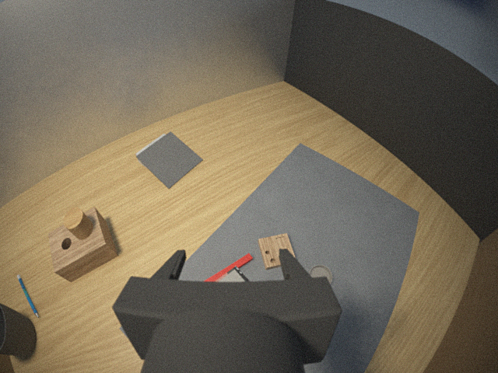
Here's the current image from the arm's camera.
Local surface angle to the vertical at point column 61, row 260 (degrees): 90
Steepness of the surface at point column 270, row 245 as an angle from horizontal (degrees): 0
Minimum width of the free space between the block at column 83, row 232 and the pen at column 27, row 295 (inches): 5.1
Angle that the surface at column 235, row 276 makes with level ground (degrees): 0
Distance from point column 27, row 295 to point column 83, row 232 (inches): 10.5
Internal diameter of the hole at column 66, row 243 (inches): 1.2
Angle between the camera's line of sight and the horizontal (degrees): 51
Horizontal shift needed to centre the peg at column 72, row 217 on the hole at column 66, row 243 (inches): 2.2
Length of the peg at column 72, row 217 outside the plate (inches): 1.9
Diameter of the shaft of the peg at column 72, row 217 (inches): 2.0
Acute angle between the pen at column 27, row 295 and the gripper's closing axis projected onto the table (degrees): 35
